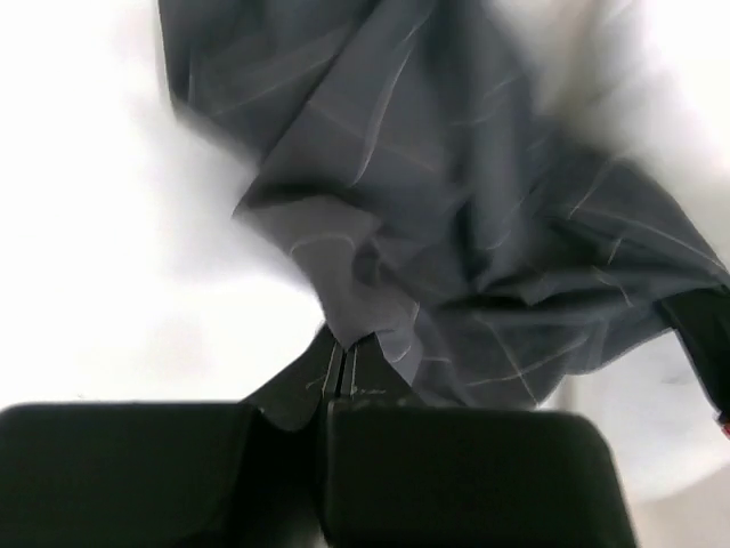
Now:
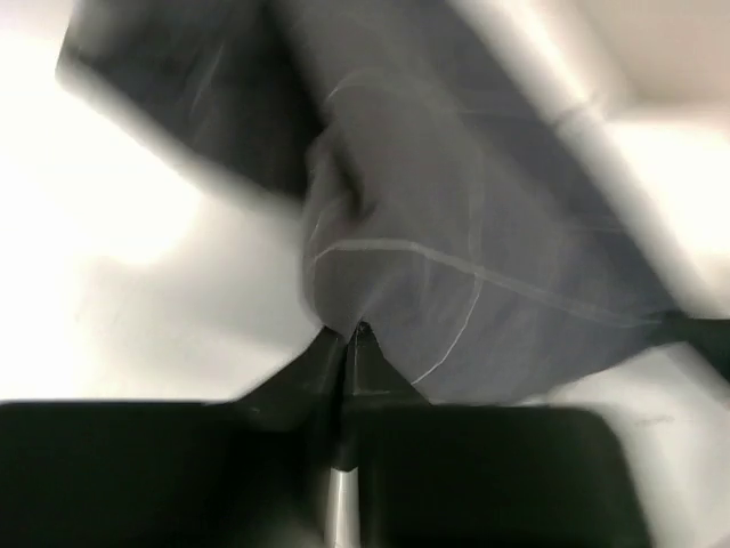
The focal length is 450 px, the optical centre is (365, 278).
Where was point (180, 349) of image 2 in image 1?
hidden
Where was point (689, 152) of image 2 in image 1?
[714, 65]
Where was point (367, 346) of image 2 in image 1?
on the gripper
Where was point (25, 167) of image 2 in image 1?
out of view
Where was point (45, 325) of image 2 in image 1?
out of view
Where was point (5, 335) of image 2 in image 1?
out of view
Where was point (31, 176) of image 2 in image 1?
out of view
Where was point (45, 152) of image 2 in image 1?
out of view
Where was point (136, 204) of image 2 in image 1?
out of view
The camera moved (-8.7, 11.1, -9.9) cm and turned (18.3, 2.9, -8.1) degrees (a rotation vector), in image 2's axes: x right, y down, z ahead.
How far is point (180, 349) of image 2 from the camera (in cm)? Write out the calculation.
In image 1: hidden, so can't triangulate
Depth ≈ 35.3 cm
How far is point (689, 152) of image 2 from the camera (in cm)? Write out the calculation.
In image 1: (714, 65)
Lens distortion: small
With the camera's turn undone = (714, 65) rotated by (-18.3, -2.9, 8.1) degrees = (669, 269)
Parallax in y = 269 − 152 = 117 px
Pixels from centre = 269 − 278 = -9 px
Depth = (focal length × move down − pixels from centre × move ahead) / parallax = (450 × 11.1 − (-9) × (-9.9)) / 117 = (4995 − 89.1) / 117 = 4905.9 / 117 = 41.9 cm
